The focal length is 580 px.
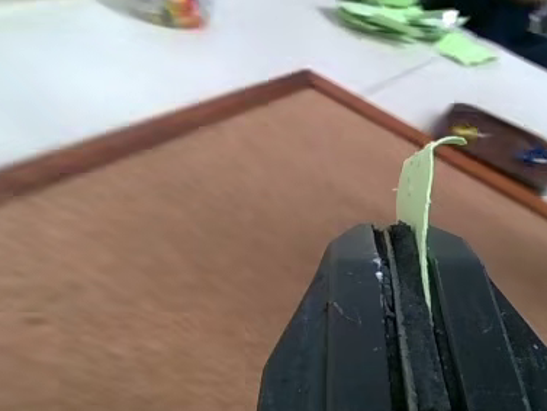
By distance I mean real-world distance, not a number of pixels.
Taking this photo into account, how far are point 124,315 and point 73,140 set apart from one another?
4.59 inches

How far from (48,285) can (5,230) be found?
0.108ft

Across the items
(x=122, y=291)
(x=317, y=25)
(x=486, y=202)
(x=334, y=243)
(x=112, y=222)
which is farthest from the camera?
(x=317, y=25)

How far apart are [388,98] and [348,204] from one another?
6.84 inches

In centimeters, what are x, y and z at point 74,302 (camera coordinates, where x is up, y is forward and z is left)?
(-3.3, 20.3, 6.7)

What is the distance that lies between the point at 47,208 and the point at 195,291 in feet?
0.230

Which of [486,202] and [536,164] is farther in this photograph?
[536,164]

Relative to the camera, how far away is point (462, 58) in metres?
0.571

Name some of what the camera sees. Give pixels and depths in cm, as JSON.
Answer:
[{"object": "brown rounded tray", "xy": [494, 144], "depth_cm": 39.0}]

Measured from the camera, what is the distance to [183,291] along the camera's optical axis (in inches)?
8.58

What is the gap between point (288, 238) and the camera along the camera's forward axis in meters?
0.255

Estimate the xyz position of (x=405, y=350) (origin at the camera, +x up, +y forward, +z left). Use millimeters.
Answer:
(-16, 62, -14)

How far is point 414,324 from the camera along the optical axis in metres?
0.066

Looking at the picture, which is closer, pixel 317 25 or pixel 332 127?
pixel 332 127

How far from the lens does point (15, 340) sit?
7.35 inches

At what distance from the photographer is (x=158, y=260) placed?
228mm

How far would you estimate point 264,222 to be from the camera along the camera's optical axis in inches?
10.25

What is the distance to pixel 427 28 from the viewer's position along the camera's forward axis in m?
0.609
